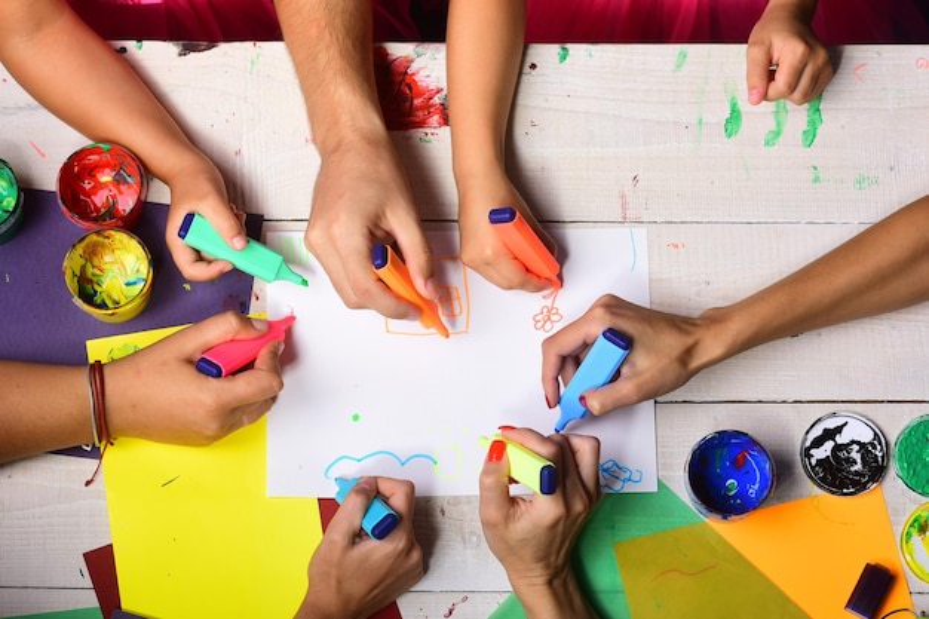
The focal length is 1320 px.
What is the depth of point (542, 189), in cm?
108.4
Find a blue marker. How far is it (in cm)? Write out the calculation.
Location: (592, 373)
Opposite edges: (555, 431), (621, 333)
Apparent size = sqrt((621 - 555)^2 + (431 - 333)^2) = 118 px
Physical size ≈ 8.8 cm
Depth = focal length * physical size / apparent size = 1320 * 8.8 / 118 = 98.4 cm
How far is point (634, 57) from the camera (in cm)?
110.1
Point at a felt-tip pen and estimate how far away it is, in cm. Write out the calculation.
Location: (238, 257)
Opposite edges: (181, 226), (307, 284)
Apparent size = sqrt((307 - 181)^2 + (284 - 226)^2) = 139 px
Physical size ≈ 10.8 cm
Depth = focal length * physical size / apparent size = 1320 * 10.8 / 139 = 102.6 cm
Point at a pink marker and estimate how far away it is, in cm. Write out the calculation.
Location: (241, 351)
Opposite edges: (201, 371), (296, 318)
Apparent size = sqrt((296 - 201)^2 + (371 - 318)^2) = 109 px
Physical size ≈ 8.4 cm
Depth = focal length * physical size / apparent size = 1320 * 8.4 / 109 = 101.7 cm
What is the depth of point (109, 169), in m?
1.069
